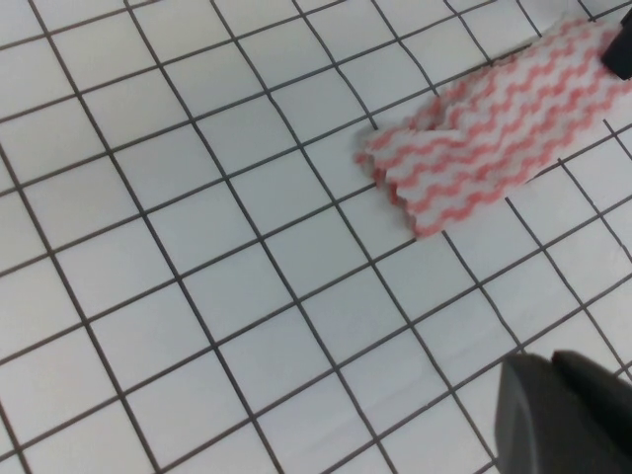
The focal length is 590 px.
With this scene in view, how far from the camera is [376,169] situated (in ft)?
1.165

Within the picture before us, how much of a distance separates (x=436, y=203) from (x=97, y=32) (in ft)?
0.740

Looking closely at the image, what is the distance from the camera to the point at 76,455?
276mm

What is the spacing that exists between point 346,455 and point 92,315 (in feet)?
0.471

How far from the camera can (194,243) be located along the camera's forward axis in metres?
0.321

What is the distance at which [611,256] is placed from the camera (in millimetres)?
359

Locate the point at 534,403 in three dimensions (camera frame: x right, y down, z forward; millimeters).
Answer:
(34, 24, 91)

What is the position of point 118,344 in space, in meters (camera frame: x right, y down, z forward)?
(-0.096, 0.049, 0.296)

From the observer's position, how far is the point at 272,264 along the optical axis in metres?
0.324

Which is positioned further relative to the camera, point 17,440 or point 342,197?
point 342,197

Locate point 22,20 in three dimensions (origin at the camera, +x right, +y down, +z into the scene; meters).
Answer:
(-0.170, -0.132, 0.352)

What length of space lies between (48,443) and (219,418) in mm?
78

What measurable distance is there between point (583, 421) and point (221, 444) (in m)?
0.229

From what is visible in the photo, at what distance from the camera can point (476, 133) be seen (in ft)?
1.210

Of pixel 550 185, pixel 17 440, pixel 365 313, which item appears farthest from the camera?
pixel 550 185

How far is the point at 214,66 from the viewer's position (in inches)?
14.32

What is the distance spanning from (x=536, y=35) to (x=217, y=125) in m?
0.230

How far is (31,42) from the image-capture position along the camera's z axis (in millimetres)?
348

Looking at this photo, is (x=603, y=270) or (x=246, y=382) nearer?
(x=246, y=382)

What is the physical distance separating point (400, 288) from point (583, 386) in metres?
0.234

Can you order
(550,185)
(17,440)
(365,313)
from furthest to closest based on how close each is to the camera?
(550,185) → (365,313) → (17,440)

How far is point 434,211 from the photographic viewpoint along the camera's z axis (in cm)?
34.7

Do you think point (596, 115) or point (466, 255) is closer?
point (466, 255)
